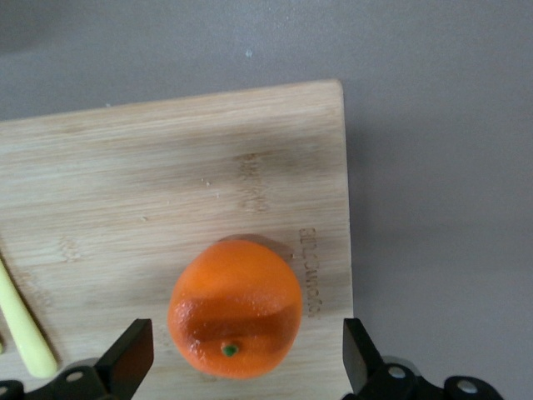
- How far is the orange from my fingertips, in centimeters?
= 1.4
